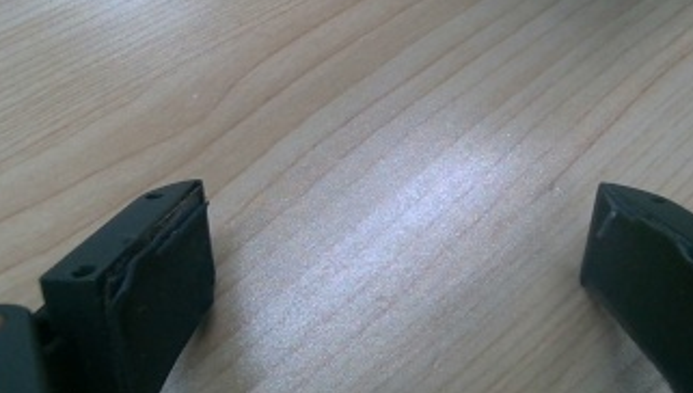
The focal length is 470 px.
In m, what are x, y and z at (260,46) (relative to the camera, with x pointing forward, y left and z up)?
(0.134, 0.024, 0.042)

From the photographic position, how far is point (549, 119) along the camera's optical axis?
12.1 cm

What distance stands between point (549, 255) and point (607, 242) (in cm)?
2.8

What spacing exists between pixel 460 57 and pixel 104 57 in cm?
9.8

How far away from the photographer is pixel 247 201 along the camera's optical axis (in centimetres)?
11.2

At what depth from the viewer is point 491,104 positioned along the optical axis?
0.12 metres

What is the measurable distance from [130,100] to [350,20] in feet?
0.21

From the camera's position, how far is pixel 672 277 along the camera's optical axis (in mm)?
63

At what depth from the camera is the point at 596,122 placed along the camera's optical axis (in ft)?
0.39

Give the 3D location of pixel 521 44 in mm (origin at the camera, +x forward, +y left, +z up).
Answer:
(133, -50, 43)

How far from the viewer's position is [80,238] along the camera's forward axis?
0.357 feet

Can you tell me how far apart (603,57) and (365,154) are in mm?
75

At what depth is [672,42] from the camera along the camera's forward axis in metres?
0.13

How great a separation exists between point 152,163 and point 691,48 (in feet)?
0.50

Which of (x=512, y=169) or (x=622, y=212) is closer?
(x=622, y=212)

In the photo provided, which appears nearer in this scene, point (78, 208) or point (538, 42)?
point (78, 208)

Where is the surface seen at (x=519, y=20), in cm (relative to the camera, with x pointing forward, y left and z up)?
(13.7, -5.1, 5.2)

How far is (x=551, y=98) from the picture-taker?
0.407ft

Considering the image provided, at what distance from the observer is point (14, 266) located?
106 mm

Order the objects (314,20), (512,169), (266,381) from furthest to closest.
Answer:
(314,20) → (512,169) → (266,381)

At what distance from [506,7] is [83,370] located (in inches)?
5.43

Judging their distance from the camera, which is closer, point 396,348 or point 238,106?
point 396,348

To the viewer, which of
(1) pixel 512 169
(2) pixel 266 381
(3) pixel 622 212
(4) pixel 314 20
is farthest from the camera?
(4) pixel 314 20
